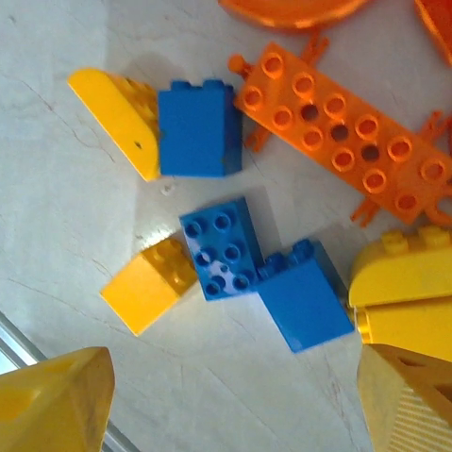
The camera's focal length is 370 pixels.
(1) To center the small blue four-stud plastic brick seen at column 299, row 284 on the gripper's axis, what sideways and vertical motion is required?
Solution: right by 0.030 m / down by 0.024 m
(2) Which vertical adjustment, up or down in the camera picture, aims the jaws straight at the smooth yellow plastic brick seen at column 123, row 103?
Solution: up
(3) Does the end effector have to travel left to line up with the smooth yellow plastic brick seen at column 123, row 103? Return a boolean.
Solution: true
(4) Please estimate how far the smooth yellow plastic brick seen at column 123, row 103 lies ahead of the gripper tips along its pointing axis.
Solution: approx. 0.112 m
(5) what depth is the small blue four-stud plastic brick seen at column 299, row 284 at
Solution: approx. 0.166 m
